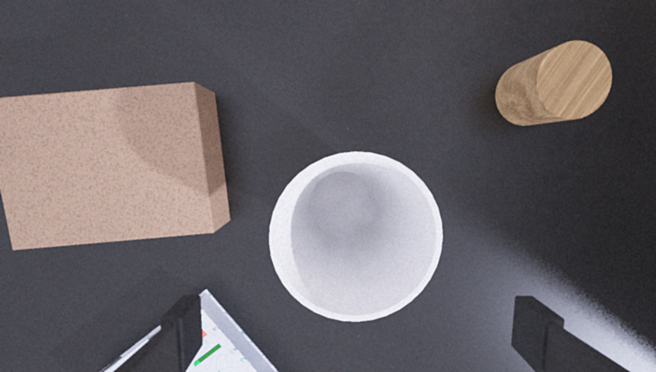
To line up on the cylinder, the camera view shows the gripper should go up.
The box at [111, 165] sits 196 millimetres from the gripper's fingertips.
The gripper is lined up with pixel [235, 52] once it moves 82 millimetres left and 130 millimetres up.
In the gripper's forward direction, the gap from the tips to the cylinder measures 110 millimetres.
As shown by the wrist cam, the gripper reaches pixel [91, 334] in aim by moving down.
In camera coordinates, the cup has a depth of 248 millimetres.
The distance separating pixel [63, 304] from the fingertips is 285 millimetres.
